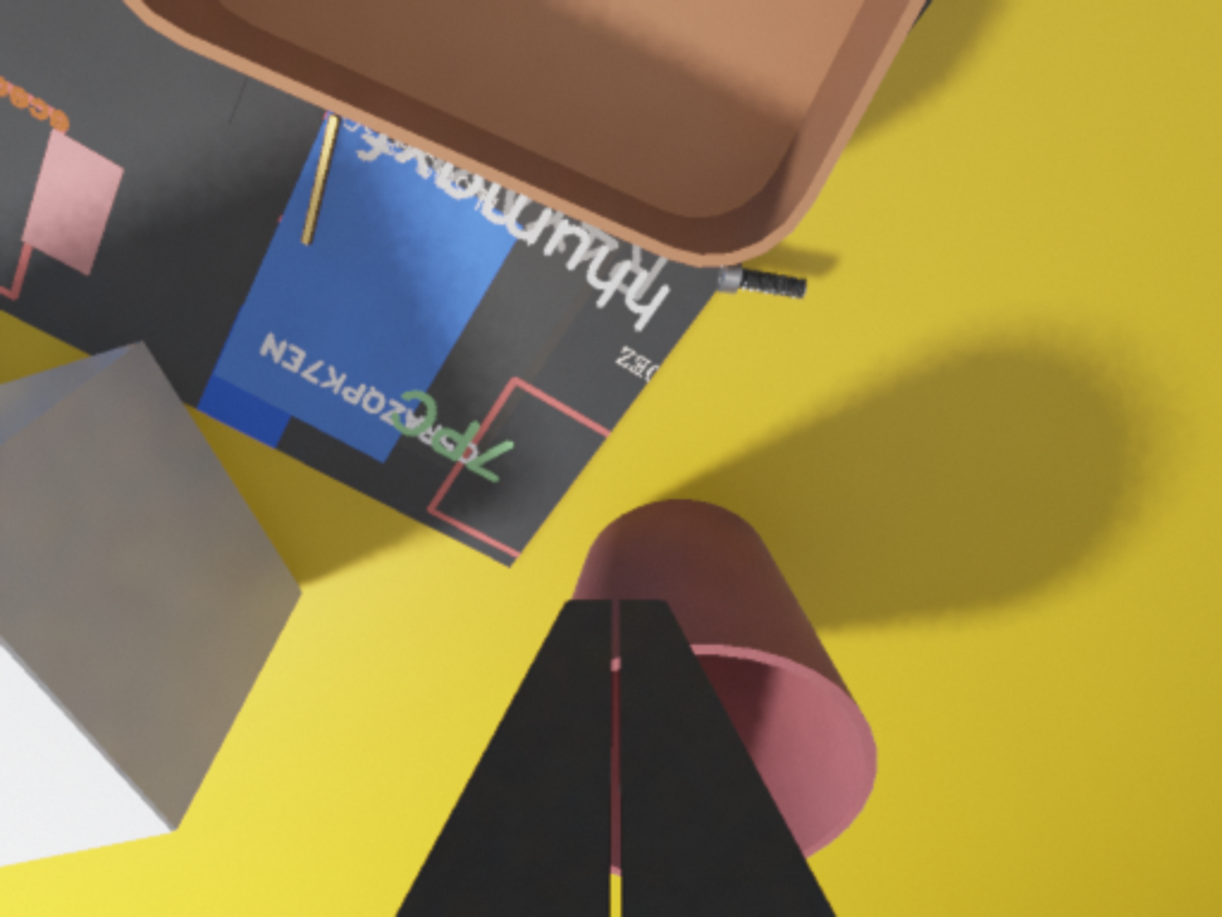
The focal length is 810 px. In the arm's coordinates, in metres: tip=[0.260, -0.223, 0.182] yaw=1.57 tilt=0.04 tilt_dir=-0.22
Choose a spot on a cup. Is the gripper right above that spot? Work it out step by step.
Cup: at (745, 622)
Where the gripper would land: (619, 299)
Offset right in the image ≈ 0.031 m
Offset up in the image ≈ -0.056 m
Image right, in the arm's axes = (cos(yaw), sin(yaw)) = (cos(1.57), sin(1.57)) = (0.001, 1.000)
Image up, in the arm's axes = (-sin(yaw), cos(yaw)) = (-1.000, 0.001)
Move = offset right × image right + offset up × image up = 0.031 × (0.001, 1.000) + (-0.056) × (-1.000, 0.001) = (0.056, 0.031) m
New position = tip + move = (0.260, -0.223) + (0.056, 0.031) = (0.316, -0.192) m
Length of the move = √(0.056² + 0.031²) = 0.064 m
Lined up (within 0.02 m)? 0.064 ≥ 0.02, so no
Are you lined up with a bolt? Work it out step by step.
Bolt: at (760, 282)
Where the gripper would land: (619, 299)
Offset right in the image ≈ 0.037 m
Offset up in the image ≈ 0.007 m
Image right, in the arm's axes = (cos(yaw), sin(yaw)) = (cos(1.57), sin(1.57)) = (0.001, 1.000)
Image up, in the arm's axes = (-sin(yaw), cos(yaw)) = (-1.000, 0.001)
Move = offset right × image right + offset up × image up = 0.037 × (0.001, 1.000) + 0.007 × (-1.000, 0.001) = (-0.007, 0.037) m
New position = tip + move = (0.260, -0.223) + (-0.007, 0.037) = (0.253, -0.186) m
Length of the move = √((-0.007)² + 0.037²) = 0.038 m
Lined up (within 0.02 m)? 0.038 ≥ 0.02, so no
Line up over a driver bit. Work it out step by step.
Driver bit: at (321, 177)
Where the gripper would land: (619, 299)
Offset right in the image ≈ -0.076 m
Offset up in the image ≈ 0.033 m
Image right, in the arm's axes = (cos(yaw), sin(yaw)) = (cos(1.57), sin(1.57)) = (0.001, 1.000)
Image up, in the arm's axes = (-sin(yaw), cos(yaw)) = (-1.000, 0.001)
Move = offset right × image right + offset up × image up = -0.076 × (0.001, 1.000) + 0.033 × (-1.000, 0.001) = (-0.033, -0.076) m
New position = tip + move = (0.260, -0.223) + (-0.033, -0.076) = (0.227, -0.299) m
Length of the move = √((-0.033)² + (-0.076)²) = 0.083 m
Lined up before moving (within 0.02 m)? 0.083 ≥ 0.02, so no
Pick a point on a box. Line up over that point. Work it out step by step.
Box: at (120, 605)
Where the gripper would land: (619, 299)
Offset right in the image ≈ -0.122 m
Offset up in the image ≈ -0.056 m
Image right, in the arm's axes = (cos(yaw), sin(yaw)) = (cos(1.57), sin(1.57)) = (0.001, 1.000)
Image up, in the arm's axes = (-sin(yaw), cos(yaw)) = (-1.000, 0.001)
Move = offset right × image right + offset up × image up = -0.122 × (0.001, 1.000) + (-0.056) × (-1.000, 0.001) = (0.056, -0.122) m
New position = tip + move = (0.260, -0.223) + (0.056, -0.122) = (0.316, -0.345) m
Length of the move = √(0.056² + (-0.122)²) = 0.134 m
Lined up before moving (within 0.02 m)? 0.134 ≥ 0.02, so no
